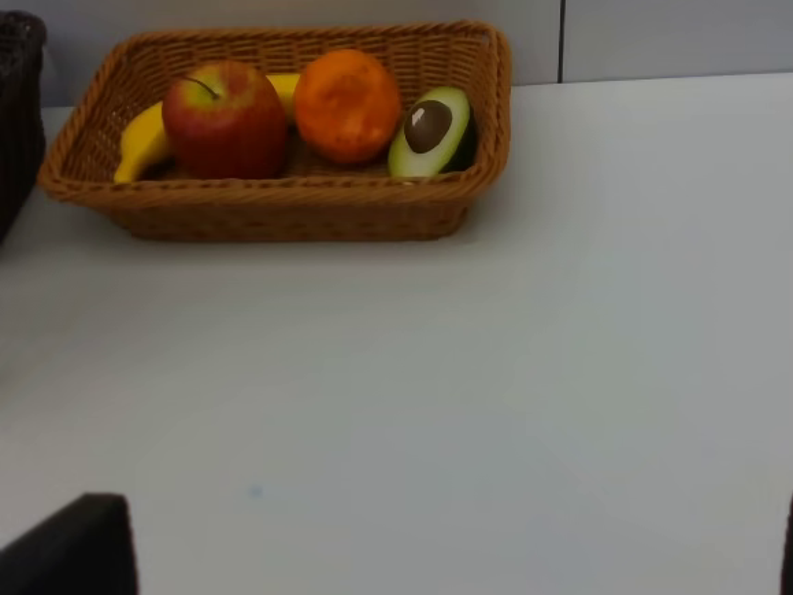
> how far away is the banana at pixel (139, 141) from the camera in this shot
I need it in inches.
~21.9 in
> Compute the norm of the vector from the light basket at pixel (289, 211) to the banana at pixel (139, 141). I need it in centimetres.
~12.6 cm
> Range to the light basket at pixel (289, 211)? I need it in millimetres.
~516 mm
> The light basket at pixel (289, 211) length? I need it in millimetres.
~293 mm
